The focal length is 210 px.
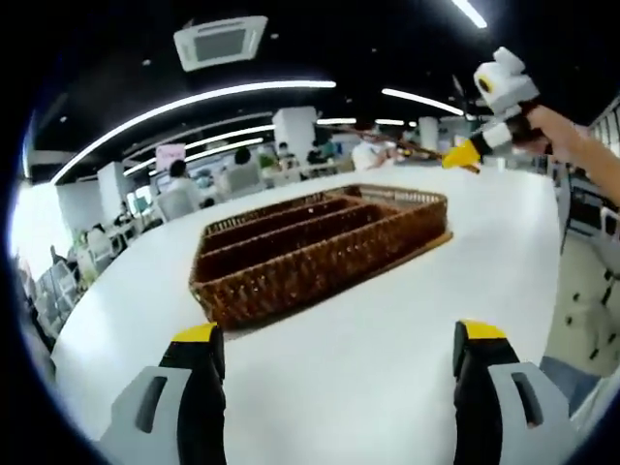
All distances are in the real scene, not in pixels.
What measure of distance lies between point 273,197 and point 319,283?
0.695 metres

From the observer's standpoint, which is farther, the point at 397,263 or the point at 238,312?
the point at 397,263

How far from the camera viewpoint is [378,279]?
0.203 m

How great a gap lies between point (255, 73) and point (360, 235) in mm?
3316

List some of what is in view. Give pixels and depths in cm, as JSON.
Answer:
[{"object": "table", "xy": [387, 320], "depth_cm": 15.0}]

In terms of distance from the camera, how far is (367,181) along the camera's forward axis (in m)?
0.821

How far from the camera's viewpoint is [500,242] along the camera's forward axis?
21.6 centimetres

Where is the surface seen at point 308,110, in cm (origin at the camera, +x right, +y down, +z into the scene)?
(-41.4, -253.3, 350.7)

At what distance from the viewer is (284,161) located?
2877 mm

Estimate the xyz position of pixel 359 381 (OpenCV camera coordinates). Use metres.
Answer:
(0.019, 0.088, 0.104)

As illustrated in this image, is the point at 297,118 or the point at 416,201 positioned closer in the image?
the point at 416,201

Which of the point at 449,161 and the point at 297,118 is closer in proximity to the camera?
the point at 449,161

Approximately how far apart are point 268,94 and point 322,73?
1173 millimetres

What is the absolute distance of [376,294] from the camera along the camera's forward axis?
183mm

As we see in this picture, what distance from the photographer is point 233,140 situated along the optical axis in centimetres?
387.1

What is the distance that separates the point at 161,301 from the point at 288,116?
405.2cm

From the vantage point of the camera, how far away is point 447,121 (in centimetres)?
384.3

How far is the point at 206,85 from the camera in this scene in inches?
78.30
